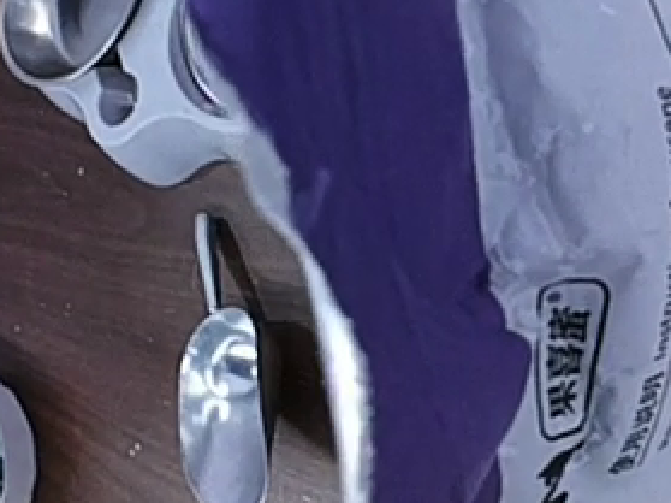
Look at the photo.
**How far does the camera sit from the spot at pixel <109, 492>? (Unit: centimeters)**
50.7

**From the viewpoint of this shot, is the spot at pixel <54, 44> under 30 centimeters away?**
No

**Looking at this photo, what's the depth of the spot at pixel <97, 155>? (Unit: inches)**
21.4

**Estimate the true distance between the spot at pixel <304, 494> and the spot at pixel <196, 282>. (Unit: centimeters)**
14.1

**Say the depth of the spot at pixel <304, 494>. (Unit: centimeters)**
43.6

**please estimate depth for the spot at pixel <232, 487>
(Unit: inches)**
15.1

